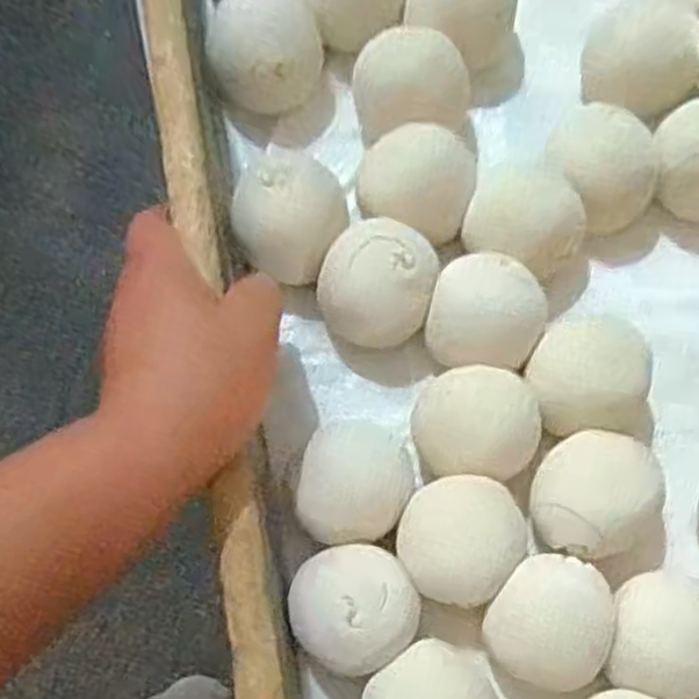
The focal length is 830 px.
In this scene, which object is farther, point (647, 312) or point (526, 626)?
point (647, 312)

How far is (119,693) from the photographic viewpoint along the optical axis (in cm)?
28.2

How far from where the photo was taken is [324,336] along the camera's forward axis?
1.350 ft

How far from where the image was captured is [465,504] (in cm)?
35.3

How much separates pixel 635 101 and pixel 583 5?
0.063m

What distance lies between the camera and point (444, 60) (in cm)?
43.0

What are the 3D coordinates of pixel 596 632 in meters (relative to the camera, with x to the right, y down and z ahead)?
(0.104, 0.118, 0.328)

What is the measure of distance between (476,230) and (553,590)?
0.577 feet

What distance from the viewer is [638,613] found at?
32.4 centimetres

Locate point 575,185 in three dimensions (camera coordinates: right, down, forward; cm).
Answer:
(10.7, -7.3, 40.7)

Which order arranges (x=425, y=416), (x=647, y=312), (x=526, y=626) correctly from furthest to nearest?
1. (x=647, y=312)
2. (x=425, y=416)
3. (x=526, y=626)

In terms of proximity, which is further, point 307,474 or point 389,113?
point 389,113

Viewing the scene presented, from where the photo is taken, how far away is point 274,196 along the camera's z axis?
1.301 ft

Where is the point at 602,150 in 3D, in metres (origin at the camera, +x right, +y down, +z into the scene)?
(0.120, -0.090, 0.413)

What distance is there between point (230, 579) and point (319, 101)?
254 millimetres

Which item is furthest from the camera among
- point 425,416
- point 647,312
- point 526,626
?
point 647,312

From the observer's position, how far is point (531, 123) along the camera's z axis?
0.447 metres

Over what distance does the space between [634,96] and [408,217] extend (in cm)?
13.6

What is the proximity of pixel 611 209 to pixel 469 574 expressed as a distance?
0.187m

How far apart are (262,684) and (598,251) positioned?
261 mm

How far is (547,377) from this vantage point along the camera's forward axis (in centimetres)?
37.4

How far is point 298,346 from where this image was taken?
405 mm

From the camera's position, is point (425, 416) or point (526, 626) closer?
point (526, 626)
